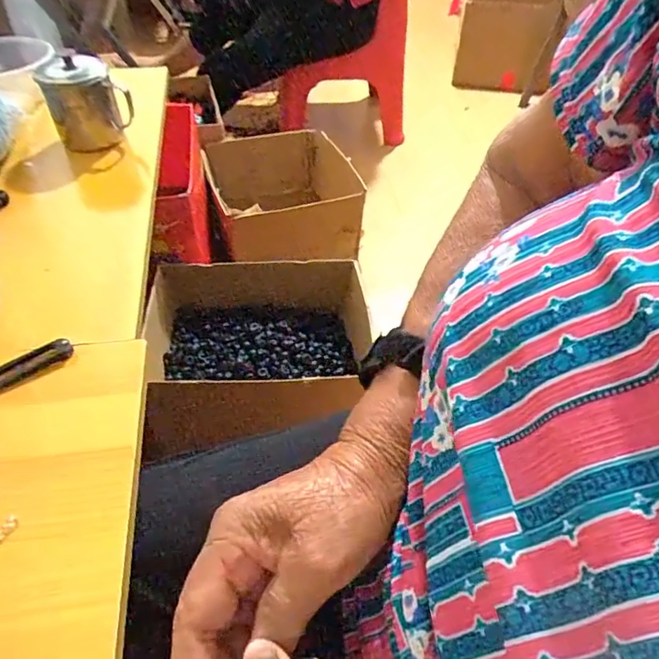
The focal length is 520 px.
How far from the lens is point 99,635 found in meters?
0.286

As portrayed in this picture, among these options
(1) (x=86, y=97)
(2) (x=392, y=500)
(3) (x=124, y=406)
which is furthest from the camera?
(1) (x=86, y=97)

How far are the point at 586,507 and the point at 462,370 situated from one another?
0.212 ft

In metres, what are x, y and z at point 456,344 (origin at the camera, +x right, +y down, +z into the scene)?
(0.049, 0.006, 0.198)

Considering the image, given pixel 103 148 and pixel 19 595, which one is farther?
pixel 103 148

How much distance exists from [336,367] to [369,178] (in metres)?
1.797

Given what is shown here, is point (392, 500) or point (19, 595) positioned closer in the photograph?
point (392, 500)

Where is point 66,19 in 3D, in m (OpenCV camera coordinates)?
(-0.724, -0.853, 1.422)

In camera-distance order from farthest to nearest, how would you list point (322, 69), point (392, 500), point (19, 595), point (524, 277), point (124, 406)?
point (322, 69) > point (124, 406) > point (19, 595) > point (392, 500) > point (524, 277)

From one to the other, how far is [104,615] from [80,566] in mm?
35

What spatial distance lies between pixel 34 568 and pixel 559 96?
0.381 metres

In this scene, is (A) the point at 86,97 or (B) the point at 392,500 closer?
(B) the point at 392,500

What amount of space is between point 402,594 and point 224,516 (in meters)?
0.085

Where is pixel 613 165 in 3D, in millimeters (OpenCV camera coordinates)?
(119, -69, 216)

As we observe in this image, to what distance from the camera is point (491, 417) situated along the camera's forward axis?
0.177m

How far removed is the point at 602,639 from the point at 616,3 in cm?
22.4

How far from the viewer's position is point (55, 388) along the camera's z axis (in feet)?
1.300

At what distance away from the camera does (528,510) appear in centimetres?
15.9

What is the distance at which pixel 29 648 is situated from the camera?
0.282 m

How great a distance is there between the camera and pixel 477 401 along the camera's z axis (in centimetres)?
18.3

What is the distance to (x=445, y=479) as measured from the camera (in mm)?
207

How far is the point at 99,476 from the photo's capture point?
0.350 metres

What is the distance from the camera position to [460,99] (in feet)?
6.647
